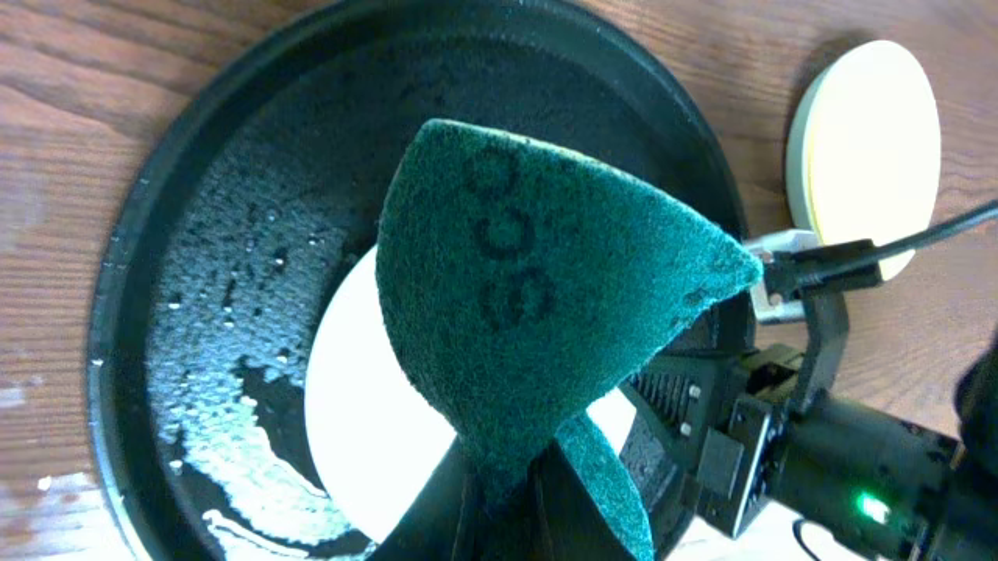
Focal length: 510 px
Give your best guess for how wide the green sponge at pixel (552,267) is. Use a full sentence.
A gripper closing on the green sponge at pixel (552,267) needs an opening of about 4.7 cm.
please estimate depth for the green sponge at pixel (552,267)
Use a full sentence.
The green sponge at pixel (552,267) appears at a camera distance of 7.6 cm.
